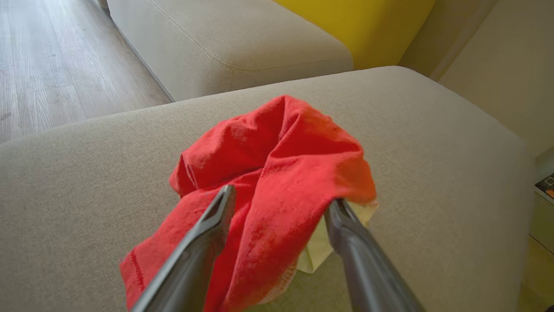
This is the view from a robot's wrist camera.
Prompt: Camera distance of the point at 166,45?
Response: 64.4 cm

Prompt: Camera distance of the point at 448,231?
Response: 23.0 cm

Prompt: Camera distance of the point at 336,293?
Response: 17.1 cm

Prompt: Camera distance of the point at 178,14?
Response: 59.7 cm

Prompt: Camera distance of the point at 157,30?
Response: 67.6 cm

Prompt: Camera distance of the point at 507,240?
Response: 23.8 cm

